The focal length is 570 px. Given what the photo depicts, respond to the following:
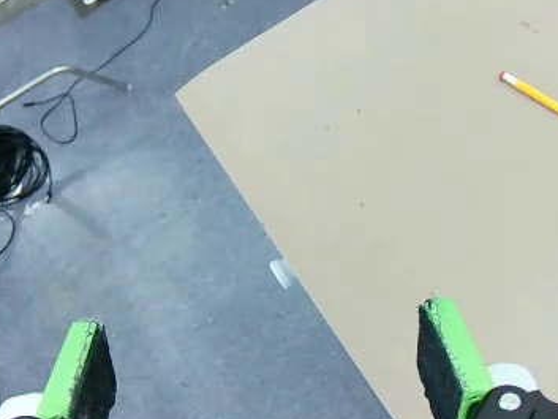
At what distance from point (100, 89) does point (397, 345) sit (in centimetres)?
169.4

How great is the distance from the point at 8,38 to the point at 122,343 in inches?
57.42

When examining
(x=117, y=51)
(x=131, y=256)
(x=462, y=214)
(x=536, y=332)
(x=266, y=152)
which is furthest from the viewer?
(x=117, y=51)

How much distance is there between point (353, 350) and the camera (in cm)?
42.1

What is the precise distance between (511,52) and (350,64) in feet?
0.512

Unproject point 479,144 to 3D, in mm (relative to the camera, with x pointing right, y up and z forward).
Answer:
(171, 53, 467)

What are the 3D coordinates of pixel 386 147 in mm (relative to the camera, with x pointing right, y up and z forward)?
(93, 52, 487)

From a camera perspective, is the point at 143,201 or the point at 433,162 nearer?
the point at 433,162

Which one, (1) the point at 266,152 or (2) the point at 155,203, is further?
(2) the point at 155,203

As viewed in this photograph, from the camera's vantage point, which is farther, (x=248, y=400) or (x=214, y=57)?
(x=214, y=57)

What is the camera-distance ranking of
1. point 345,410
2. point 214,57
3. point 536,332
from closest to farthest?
point 536,332, point 345,410, point 214,57

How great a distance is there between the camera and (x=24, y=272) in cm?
162.4

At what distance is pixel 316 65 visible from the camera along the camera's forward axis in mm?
542

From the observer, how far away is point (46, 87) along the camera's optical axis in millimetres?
1946

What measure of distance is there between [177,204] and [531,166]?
4.098 feet

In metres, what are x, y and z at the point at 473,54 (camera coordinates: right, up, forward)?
(0.184, 0.142, 0.505)

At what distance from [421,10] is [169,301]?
111.7cm

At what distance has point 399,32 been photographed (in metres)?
0.536

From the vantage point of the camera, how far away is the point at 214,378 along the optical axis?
1.355 meters

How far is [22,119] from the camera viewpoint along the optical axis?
1.907m

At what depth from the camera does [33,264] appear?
1.630 m

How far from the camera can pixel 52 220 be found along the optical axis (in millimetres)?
1679

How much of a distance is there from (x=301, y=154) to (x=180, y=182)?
1159 millimetres
